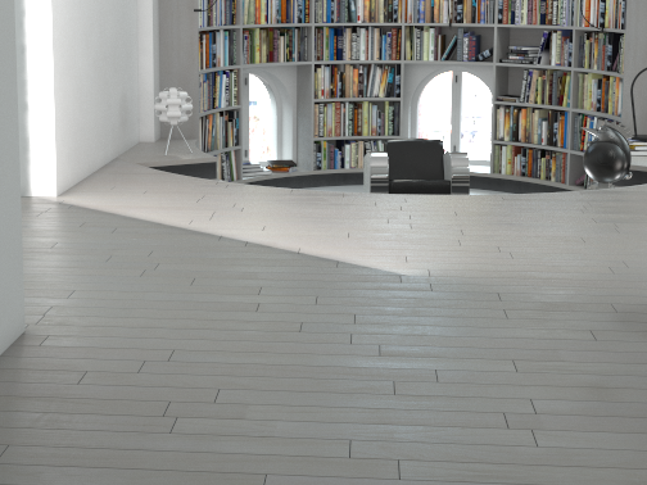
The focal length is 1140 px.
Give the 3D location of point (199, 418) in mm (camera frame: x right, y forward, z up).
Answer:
(-386, 3563, -546)

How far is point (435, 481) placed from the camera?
10.3 ft

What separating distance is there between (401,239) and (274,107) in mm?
15241

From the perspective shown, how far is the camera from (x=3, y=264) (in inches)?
162

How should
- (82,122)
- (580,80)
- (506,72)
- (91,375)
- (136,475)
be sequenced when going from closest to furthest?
(136,475), (91,375), (82,122), (580,80), (506,72)

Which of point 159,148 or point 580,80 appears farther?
point 580,80

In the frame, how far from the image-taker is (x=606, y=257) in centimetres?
574

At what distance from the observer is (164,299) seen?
4.88 meters

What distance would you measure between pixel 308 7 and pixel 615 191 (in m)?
4.65

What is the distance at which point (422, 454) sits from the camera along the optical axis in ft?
10.9

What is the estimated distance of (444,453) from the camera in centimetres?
334

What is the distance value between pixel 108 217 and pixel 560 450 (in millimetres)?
3802

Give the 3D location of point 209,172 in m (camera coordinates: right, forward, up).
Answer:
(-0.90, 8.91, 0.55)

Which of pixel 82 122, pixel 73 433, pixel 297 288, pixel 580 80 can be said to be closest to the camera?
pixel 73 433

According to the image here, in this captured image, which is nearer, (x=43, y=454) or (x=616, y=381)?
(x=43, y=454)

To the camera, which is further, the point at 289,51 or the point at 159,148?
the point at 289,51

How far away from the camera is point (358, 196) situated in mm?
7284

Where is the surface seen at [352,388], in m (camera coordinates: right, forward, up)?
(0.09, 3.86, -0.48)

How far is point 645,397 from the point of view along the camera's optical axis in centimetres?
382

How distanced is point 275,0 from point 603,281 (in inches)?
254

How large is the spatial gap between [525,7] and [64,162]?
5.42m

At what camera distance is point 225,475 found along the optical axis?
125 inches

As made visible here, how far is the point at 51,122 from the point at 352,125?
497cm
